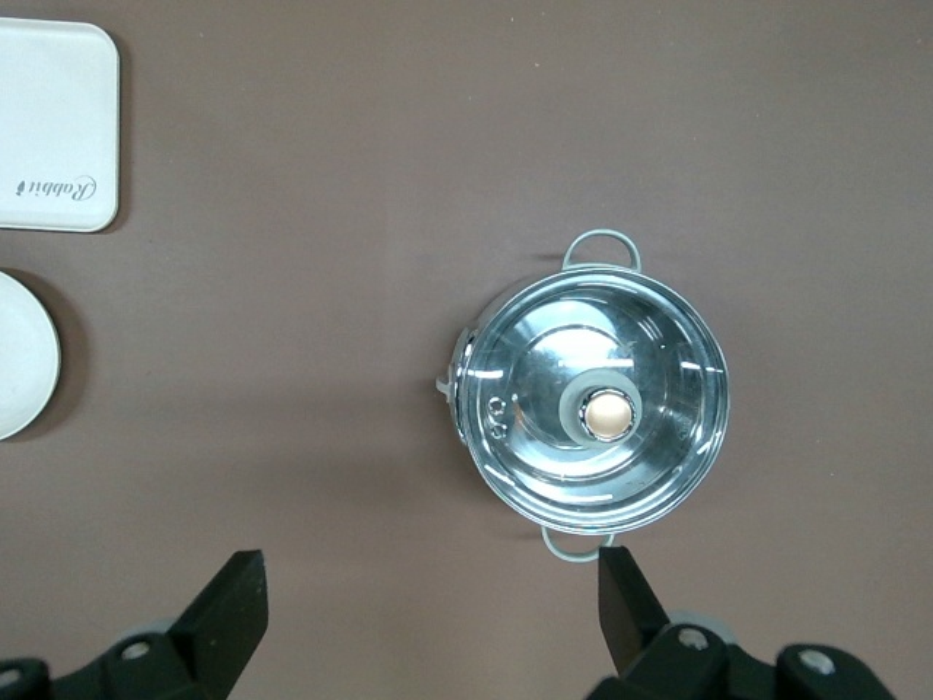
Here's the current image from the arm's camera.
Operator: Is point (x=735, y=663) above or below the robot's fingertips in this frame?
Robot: Below
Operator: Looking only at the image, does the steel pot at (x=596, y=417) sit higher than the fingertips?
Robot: Yes
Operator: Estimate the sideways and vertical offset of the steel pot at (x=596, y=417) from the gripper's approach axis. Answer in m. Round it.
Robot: Right by 0.12 meters, down by 0.03 meters
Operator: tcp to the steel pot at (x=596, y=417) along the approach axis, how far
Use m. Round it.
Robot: 0.29 meters
